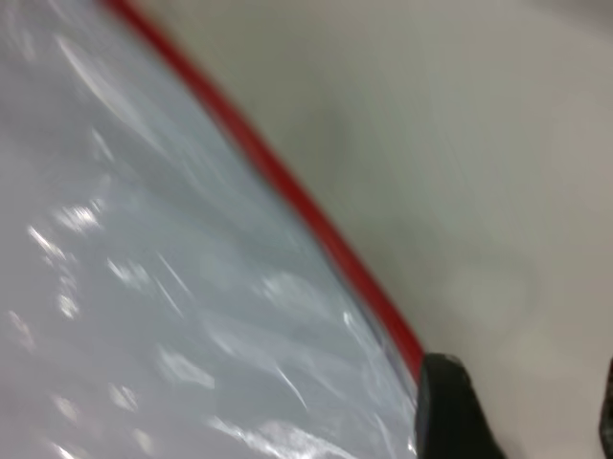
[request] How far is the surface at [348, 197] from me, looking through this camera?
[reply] about 11.0 in
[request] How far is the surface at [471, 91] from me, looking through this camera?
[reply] about 10.9 in
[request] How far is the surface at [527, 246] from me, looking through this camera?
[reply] about 9.6 in
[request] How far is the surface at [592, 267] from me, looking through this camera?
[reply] about 9.2 in
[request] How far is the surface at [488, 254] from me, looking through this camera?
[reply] about 9.7 in
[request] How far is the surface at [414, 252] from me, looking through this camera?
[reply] about 10.2 in
